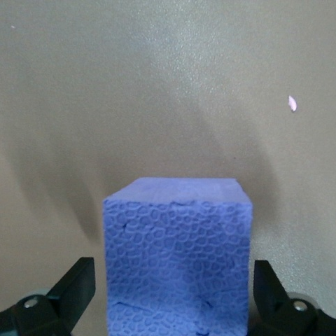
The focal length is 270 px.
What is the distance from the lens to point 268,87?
152mm

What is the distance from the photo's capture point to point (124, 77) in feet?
0.541

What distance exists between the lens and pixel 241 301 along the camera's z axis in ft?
0.349

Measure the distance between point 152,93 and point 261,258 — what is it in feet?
0.401

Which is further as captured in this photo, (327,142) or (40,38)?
(40,38)

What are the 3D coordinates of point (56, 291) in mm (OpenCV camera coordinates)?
(-48, 53, 121)

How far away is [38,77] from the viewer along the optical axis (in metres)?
0.174

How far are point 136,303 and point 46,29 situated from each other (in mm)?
162

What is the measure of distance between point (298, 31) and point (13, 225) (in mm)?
214

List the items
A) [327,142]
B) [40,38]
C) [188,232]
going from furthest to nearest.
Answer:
[40,38], [327,142], [188,232]

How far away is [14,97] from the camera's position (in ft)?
0.582

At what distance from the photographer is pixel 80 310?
13.7 cm

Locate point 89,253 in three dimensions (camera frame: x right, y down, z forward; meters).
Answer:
(-0.051, 0.056, 0.182)

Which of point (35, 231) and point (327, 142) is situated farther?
point (35, 231)

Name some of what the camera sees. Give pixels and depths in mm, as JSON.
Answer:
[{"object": "purple block", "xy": [177, 255], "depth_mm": 108}]

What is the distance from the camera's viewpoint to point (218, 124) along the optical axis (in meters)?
0.159

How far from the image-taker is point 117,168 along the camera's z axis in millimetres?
172

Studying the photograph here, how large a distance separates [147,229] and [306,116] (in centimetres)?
11.2
